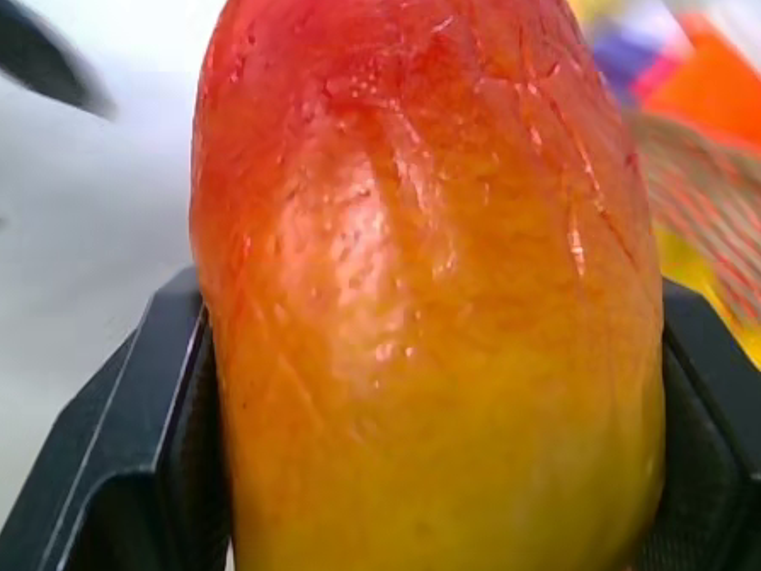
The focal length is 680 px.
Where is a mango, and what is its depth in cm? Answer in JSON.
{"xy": [426, 287], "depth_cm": 5.7}
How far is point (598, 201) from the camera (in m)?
0.062
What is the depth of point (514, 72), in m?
0.064
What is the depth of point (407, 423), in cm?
5.5
